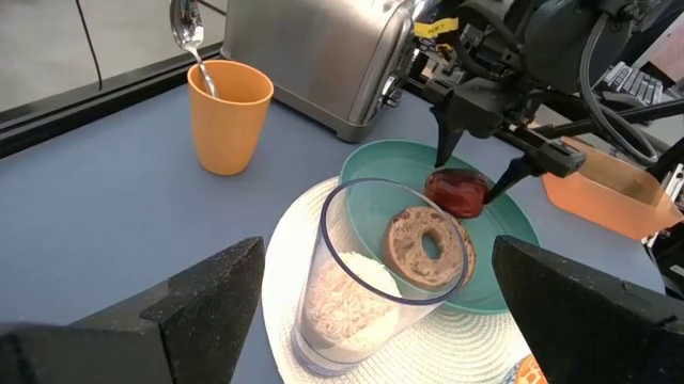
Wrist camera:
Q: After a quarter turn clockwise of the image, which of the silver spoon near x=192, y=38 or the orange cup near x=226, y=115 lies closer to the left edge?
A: the orange cup
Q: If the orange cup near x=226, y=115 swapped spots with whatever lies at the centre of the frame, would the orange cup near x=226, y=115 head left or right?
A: right
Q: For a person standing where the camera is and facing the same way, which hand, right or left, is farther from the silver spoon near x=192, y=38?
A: right
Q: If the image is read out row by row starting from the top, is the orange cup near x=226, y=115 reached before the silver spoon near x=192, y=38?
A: no
